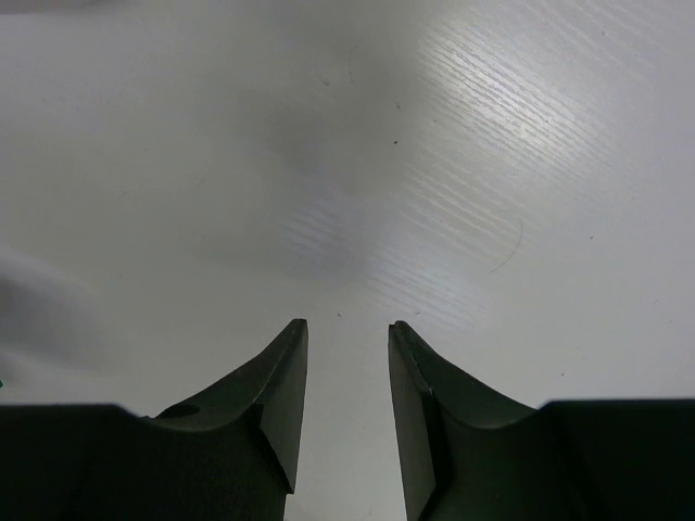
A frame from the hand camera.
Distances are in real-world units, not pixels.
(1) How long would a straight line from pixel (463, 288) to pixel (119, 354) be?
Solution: 0.203 m
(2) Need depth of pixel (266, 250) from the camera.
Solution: 0.212 m
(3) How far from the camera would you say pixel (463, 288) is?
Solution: 0.214 m
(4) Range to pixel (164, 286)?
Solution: 0.227 m
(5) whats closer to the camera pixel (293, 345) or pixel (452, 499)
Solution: pixel (452, 499)
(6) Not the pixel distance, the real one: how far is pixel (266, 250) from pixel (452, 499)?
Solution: 0.163 m
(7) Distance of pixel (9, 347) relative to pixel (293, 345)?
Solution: 0.242 m
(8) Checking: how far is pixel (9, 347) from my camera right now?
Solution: 0.258 m
